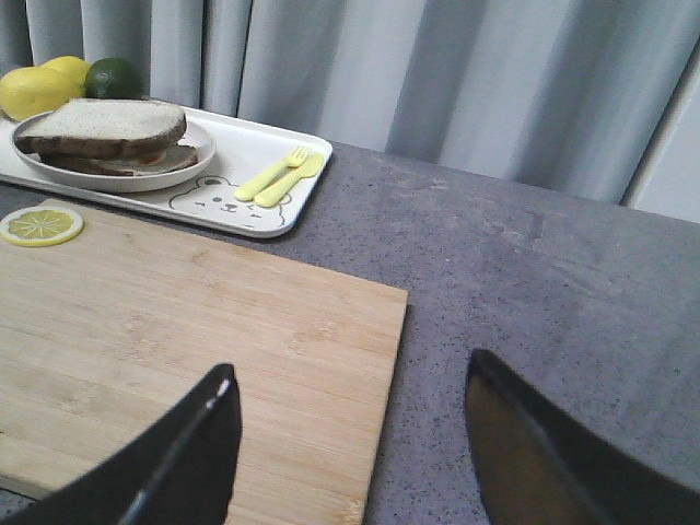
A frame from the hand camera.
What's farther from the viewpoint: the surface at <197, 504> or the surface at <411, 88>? surface at <411, 88>
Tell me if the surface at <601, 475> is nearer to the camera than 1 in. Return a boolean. False
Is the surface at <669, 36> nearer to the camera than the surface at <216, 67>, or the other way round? surface at <669, 36>
